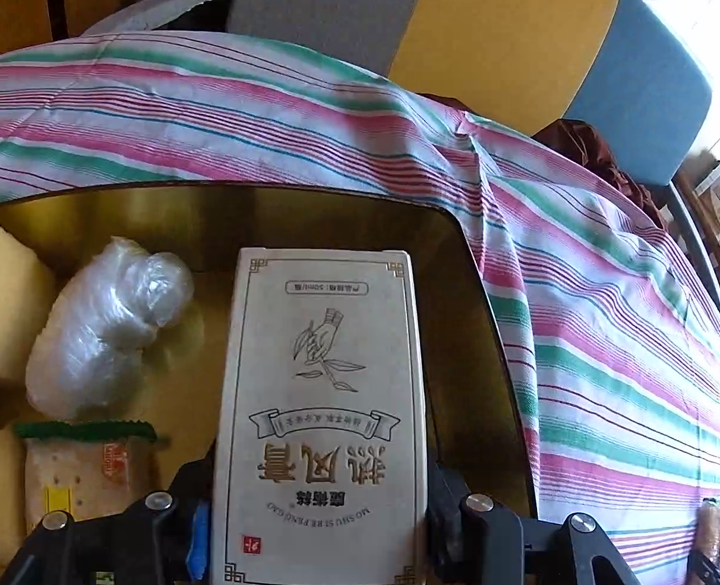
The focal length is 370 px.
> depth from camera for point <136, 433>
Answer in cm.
Roughly 9.9 cm
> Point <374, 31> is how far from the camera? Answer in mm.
Roughly 616 mm
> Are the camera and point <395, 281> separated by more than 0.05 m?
Yes
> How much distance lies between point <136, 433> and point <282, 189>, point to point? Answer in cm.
Roughly 9.9 cm
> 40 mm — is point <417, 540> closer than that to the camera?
No
